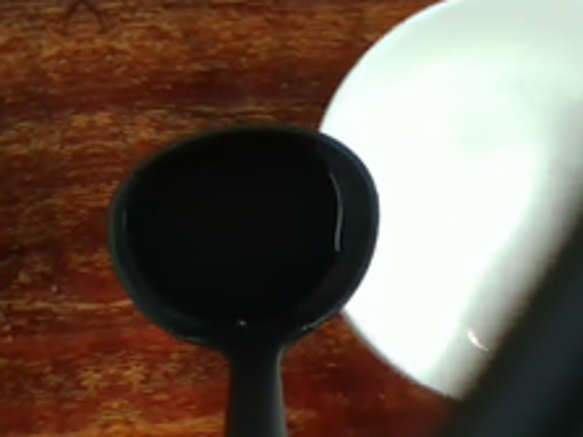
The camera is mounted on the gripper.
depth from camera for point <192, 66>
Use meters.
about 0.586 m
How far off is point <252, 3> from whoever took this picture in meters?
about 0.592 m
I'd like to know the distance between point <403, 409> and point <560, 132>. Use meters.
about 0.152 m
